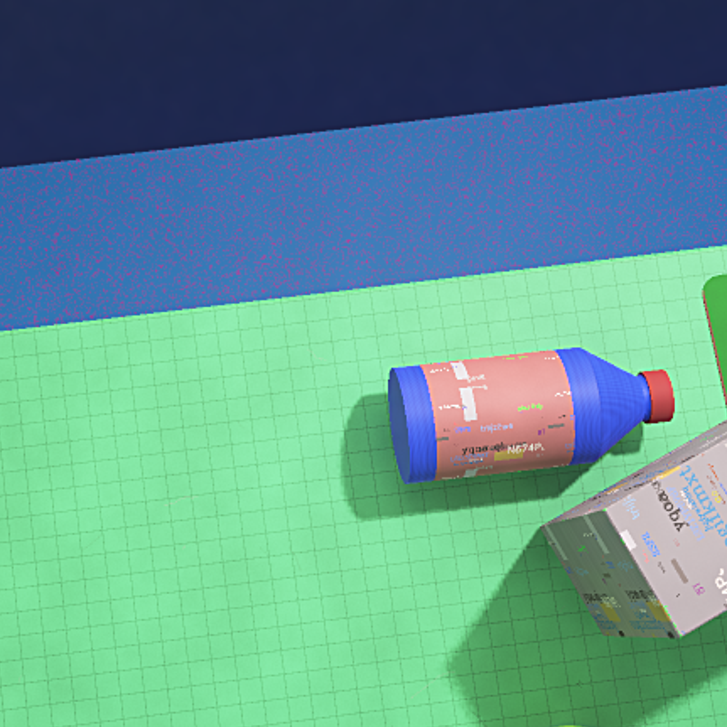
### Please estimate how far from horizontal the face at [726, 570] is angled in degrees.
0°

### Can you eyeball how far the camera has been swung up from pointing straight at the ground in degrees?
11°

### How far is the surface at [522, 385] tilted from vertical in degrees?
69°

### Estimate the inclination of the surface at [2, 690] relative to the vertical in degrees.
90°

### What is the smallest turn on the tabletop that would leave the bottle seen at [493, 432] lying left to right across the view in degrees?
8°

